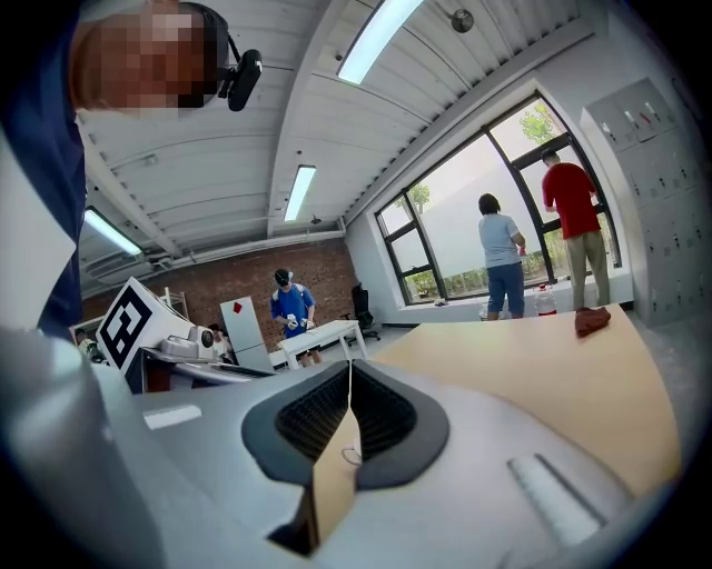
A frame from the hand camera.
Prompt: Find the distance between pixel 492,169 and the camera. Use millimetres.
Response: about 1512 millimetres

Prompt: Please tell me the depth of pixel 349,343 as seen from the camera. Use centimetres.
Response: about 321.1 centimetres

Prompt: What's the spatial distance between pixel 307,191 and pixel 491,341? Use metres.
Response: about 2.818 metres

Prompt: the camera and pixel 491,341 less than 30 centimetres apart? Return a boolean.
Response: false

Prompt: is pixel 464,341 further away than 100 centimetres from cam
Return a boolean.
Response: false

